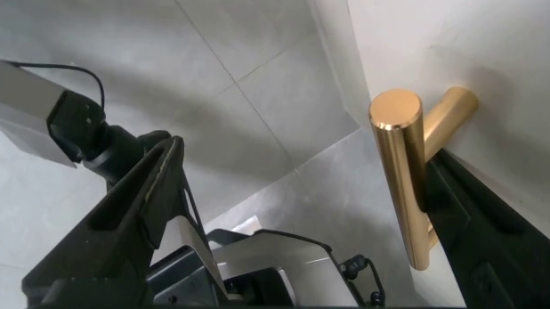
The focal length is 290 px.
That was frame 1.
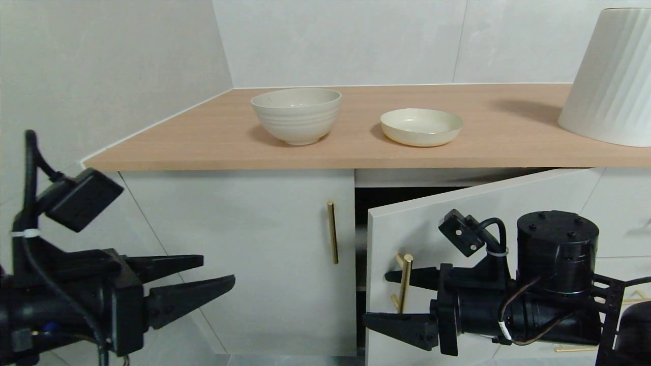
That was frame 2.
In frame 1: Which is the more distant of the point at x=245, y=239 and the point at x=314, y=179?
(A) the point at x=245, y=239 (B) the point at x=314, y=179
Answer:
(B) the point at x=314, y=179
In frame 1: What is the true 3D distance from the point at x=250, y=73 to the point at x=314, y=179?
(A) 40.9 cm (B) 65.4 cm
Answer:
(A) 40.9 cm
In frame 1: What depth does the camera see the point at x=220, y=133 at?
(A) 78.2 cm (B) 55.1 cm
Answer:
(A) 78.2 cm
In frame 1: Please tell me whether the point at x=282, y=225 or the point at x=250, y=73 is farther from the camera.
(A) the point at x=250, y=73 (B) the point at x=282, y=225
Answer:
(B) the point at x=282, y=225
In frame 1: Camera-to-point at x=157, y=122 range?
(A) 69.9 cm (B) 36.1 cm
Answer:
(A) 69.9 cm
